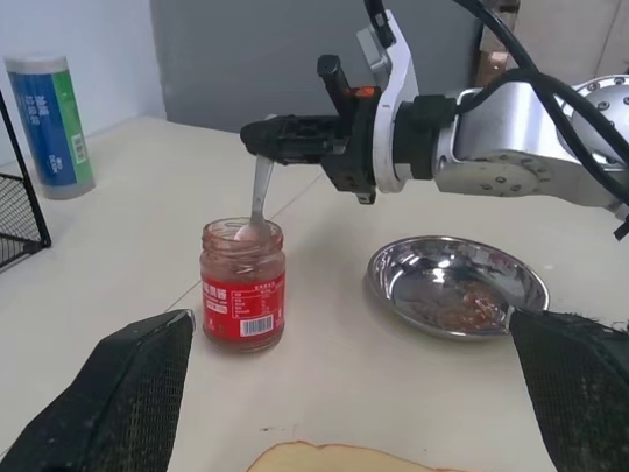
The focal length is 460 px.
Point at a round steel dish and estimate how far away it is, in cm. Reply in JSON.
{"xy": [450, 286], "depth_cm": 38.4}
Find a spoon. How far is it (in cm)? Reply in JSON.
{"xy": [256, 230], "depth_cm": 29.3}
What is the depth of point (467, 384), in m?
0.30
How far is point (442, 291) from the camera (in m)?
0.38
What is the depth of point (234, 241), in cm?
28.1
